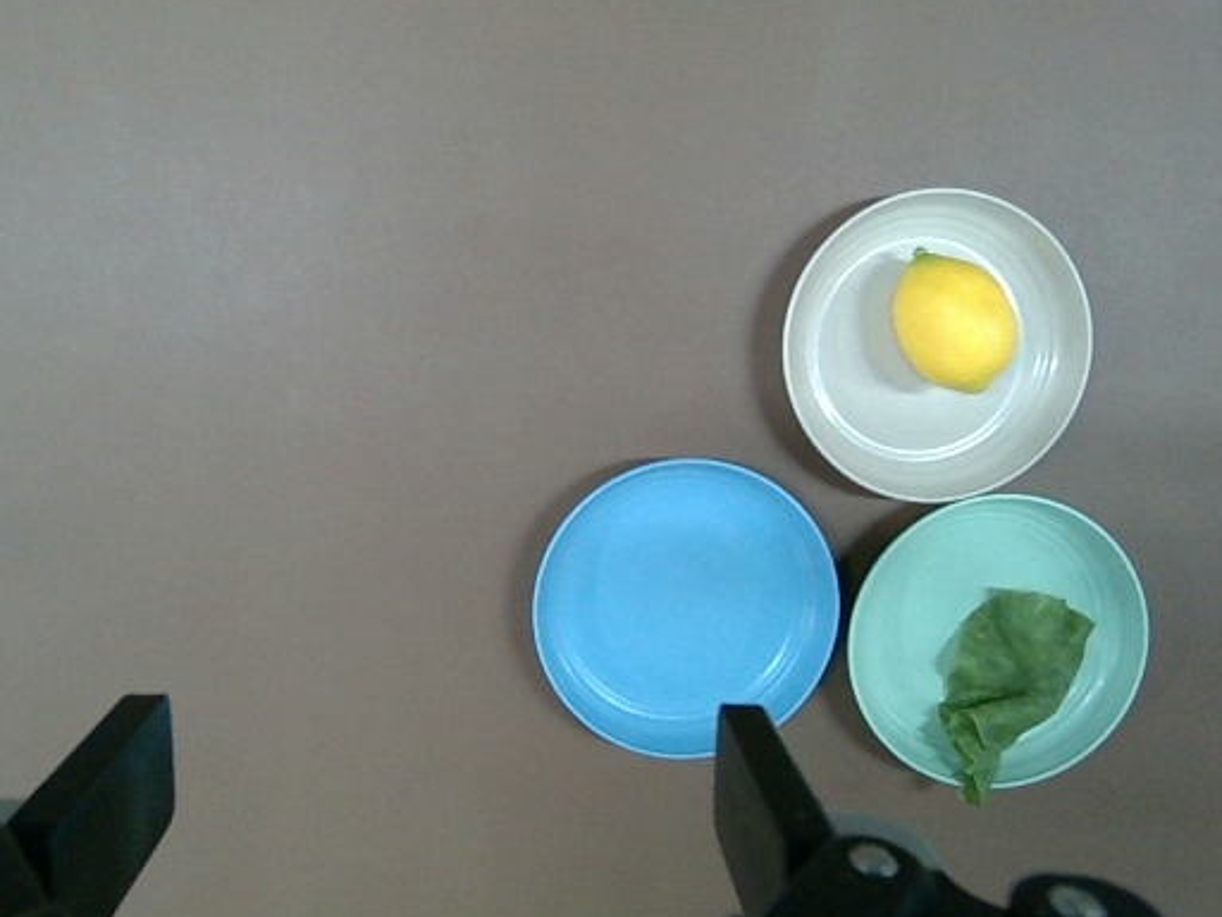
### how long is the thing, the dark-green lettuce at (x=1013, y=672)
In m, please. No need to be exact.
0.12 m

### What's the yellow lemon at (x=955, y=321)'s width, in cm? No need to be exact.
7 cm

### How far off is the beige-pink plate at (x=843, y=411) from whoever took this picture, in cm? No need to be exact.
60 cm

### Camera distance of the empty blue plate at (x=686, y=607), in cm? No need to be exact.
61 cm

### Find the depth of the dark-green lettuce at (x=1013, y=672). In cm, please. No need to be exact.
61 cm

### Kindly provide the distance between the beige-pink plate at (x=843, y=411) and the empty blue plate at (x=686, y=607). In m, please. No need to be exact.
0.16 m

